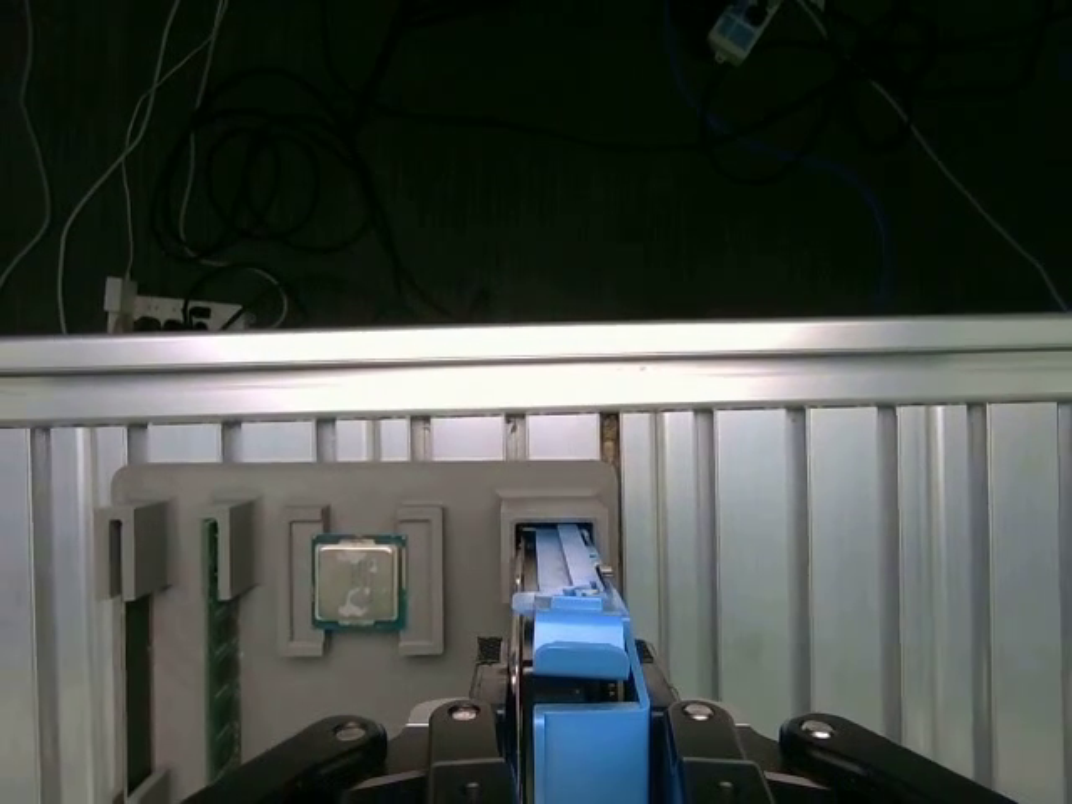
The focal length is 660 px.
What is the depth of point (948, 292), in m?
1.115
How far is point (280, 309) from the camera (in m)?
1.105
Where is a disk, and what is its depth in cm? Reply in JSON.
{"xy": [577, 647], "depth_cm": 12.6}
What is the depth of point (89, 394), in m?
0.276
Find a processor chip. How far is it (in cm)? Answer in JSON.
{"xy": [355, 582], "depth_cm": 25.7}
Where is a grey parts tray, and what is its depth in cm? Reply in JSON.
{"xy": [453, 488], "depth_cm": 27.1}
